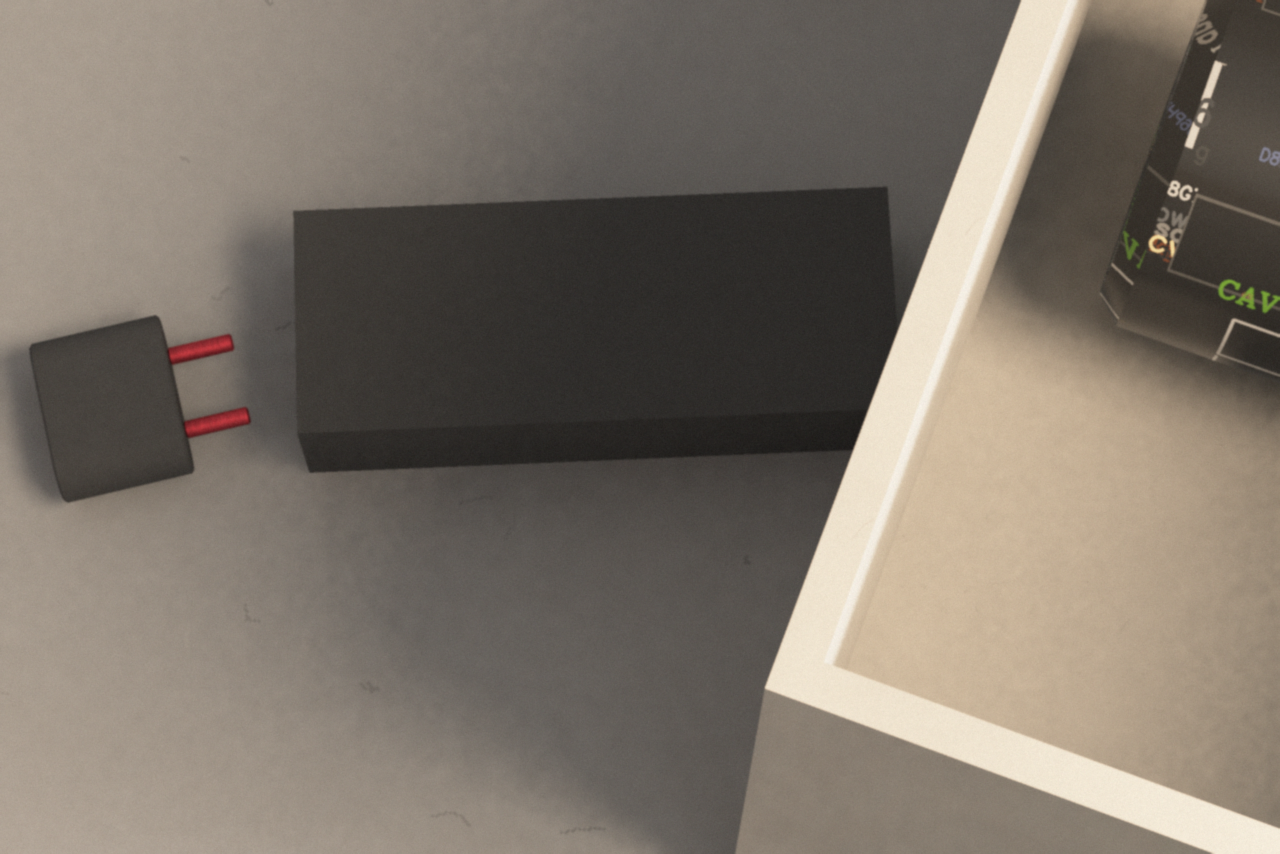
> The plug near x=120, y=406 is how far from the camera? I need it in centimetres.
82.8
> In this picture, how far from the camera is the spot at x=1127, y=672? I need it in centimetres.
82.6
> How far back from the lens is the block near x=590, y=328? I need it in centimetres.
81.8
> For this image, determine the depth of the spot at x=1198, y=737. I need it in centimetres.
82.2
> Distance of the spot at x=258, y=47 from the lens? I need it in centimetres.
87.4
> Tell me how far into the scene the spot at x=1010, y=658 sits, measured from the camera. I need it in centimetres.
82.7
